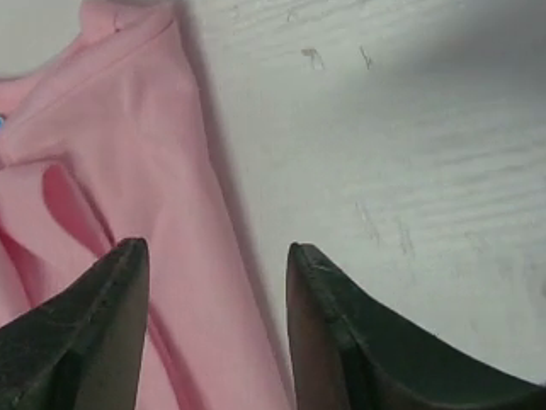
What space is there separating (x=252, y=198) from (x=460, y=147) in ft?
0.231

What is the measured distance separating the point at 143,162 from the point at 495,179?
11.9 centimetres

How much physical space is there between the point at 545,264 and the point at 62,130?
0.171m

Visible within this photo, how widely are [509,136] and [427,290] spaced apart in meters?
0.055

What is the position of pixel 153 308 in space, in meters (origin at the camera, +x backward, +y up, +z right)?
(-0.270, -0.042, -0.048)

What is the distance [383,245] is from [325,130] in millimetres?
40

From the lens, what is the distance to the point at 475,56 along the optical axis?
17.1 centimetres

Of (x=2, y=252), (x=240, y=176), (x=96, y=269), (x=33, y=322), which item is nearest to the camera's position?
(x=33, y=322)

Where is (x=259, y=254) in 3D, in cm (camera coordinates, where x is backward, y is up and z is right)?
(-23.1, -1.7, -0.5)

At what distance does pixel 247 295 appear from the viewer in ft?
0.795

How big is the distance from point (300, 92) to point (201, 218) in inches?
2.49

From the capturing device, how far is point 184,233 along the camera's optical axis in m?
0.243

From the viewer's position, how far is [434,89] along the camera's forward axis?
0.588ft

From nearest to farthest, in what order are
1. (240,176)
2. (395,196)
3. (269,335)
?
1. (395,196)
2. (240,176)
3. (269,335)

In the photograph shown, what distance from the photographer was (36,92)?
24.5 cm

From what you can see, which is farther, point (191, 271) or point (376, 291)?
point (191, 271)

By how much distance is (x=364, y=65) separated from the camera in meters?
0.185

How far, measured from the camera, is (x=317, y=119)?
0.651 ft

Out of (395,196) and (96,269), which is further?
(395,196)

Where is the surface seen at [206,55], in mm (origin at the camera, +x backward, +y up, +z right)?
(-206, 47, -21)

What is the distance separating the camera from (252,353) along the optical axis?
25.5 cm

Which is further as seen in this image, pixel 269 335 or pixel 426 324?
pixel 269 335

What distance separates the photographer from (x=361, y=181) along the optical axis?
201 millimetres
